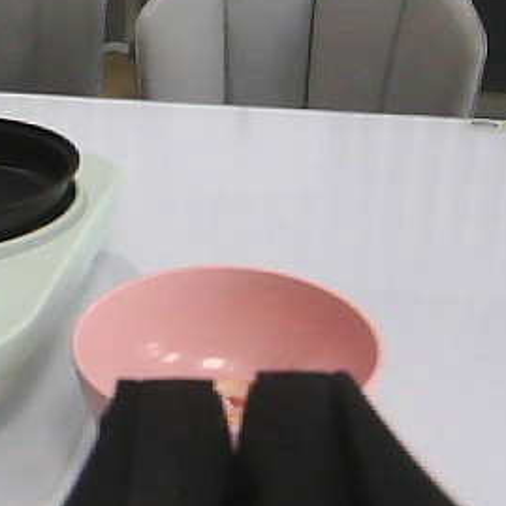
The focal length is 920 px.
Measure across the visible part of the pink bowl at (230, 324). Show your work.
Physical size ≈ 12.9 cm
Edges: (72, 338), (381, 360)
Size in pixels = √((381 − 72)² + (360 − 338)²) = 310 px
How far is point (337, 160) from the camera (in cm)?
78.1
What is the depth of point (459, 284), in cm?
58.0
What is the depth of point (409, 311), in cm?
54.4
